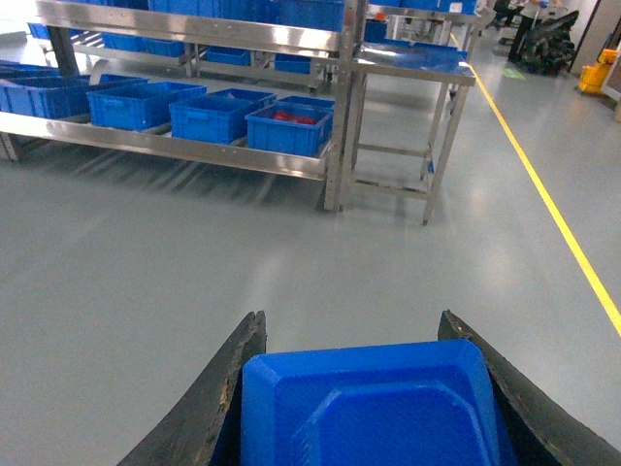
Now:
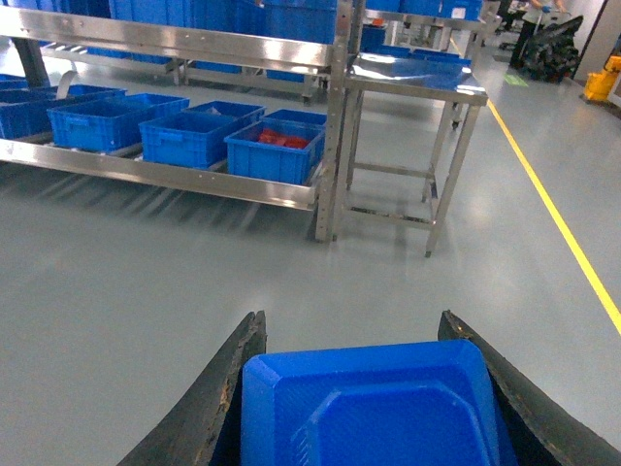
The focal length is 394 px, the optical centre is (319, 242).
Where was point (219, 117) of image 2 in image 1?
[237, 101]
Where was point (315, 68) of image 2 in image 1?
[326, 52]
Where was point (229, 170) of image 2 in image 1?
[249, 144]
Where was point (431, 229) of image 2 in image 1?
[427, 199]
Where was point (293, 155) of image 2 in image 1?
[306, 131]
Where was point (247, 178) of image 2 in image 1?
[265, 151]
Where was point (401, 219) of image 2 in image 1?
[400, 190]
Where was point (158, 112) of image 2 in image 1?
[181, 96]
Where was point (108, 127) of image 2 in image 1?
[140, 108]
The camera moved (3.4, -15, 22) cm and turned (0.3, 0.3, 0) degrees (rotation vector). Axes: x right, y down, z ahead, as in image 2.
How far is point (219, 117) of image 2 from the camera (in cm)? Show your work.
Same point in image 1: (237, 101)
Lens distortion: small
With the camera's turn undone = (237, 101) rotated by (-0.3, -0.3, 0) degrees = (235, 103)
Parallax in x = 235 - 219 = 16 px
Pixels from centre = 235 - 319 = -84 px
Depth = (focal length * move right - pixels from centre * move ahead) / parallax = (394 * 3.4 - (-84) * 22) / 16 = (1339.6 - (-1848)) / 16 = 3187.6 / 16 = 199.2 cm
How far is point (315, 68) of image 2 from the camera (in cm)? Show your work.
Same point in image 1: (326, 52)
Lens distortion: small
With the camera's turn undone = (326, 52) rotated by (-0.3, -0.3, 0) degrees = (324, 55)
Parallax in y = 55 - 68 = -13 px
Pixels from centre = 55 - 242 = -187 px
Depth = (focal length * move down - pixels from centre * move ahead) / parallax = (394 * (-15) - (-187) * 22) / (-13) = (-5910 - (-4114)) / (-13) = -1796 / (-13) = 138.2 cm
